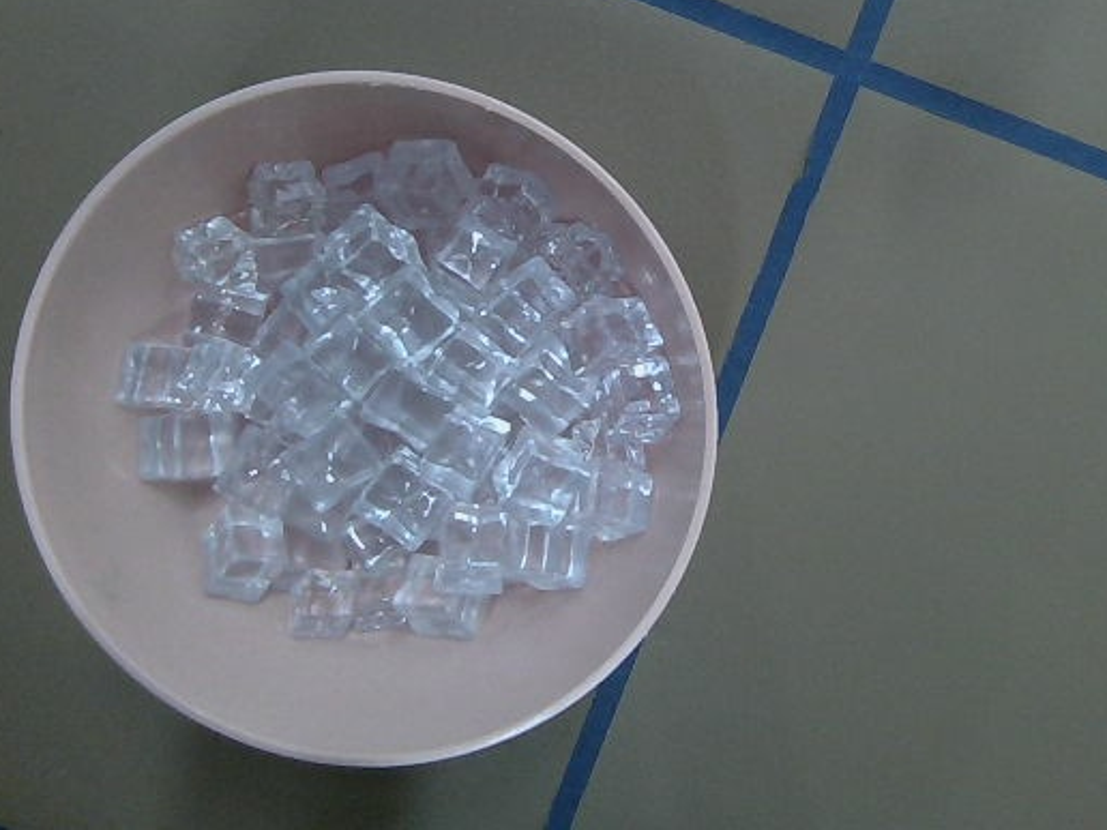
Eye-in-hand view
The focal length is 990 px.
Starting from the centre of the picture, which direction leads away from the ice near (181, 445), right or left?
right

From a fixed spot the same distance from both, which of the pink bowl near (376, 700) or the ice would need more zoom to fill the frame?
the ice

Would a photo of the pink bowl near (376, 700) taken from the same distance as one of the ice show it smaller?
no

